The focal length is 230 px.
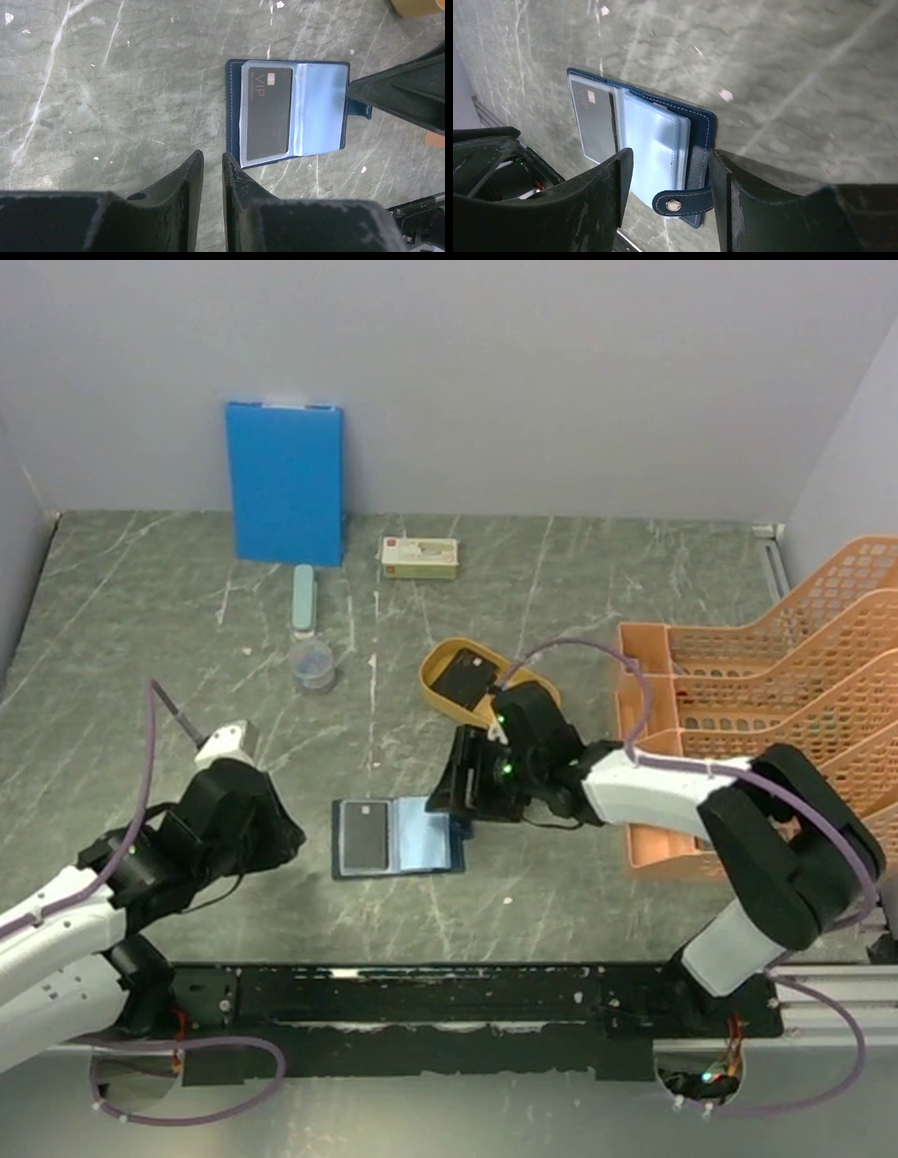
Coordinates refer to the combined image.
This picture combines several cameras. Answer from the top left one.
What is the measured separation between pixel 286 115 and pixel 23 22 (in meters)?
0.214

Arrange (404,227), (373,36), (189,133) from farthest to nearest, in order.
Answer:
(404,227) > (373,36) > (189,133)

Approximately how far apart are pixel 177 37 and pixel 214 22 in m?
0.035

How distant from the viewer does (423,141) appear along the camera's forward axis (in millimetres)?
364

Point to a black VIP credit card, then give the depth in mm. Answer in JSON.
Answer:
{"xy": [269, 113], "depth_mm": 217}

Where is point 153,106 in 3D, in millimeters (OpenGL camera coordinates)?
(-54, 16, -182)

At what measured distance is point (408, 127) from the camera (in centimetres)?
33.8

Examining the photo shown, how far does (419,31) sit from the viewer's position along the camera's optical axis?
30.9 centimetres

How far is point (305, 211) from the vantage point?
3.3cm

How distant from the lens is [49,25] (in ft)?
0.478

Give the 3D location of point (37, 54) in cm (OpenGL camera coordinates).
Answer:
(-12.0, 4.8, -14.6)

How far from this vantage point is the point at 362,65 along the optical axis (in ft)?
0.898

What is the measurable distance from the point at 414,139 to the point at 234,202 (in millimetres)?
411

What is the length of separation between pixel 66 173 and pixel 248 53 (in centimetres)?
17.7

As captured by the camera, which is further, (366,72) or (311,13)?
(366,72)

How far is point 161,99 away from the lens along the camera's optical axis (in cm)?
18.3

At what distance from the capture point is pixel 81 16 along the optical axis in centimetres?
15.2

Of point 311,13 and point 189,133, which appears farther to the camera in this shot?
point 311,13
